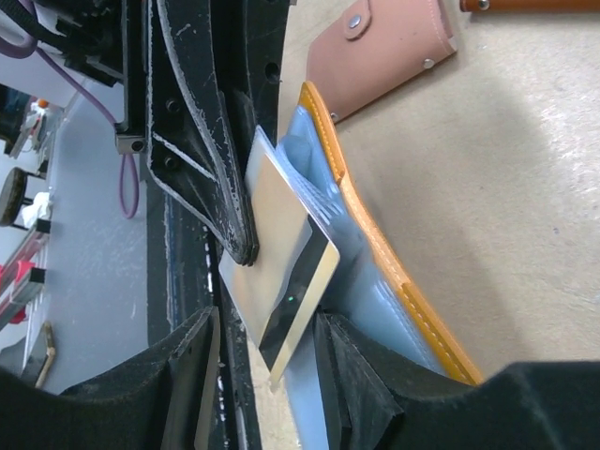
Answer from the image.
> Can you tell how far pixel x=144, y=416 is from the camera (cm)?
6.0 centimetres.
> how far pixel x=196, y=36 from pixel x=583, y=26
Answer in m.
About 0.189 metres apart.
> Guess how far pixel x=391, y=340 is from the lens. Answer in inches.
About 4.8 inches.
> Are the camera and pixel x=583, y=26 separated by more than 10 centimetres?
yes
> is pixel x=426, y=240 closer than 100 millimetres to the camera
no
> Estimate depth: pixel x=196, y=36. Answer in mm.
Somewhere near 159 millimetres.
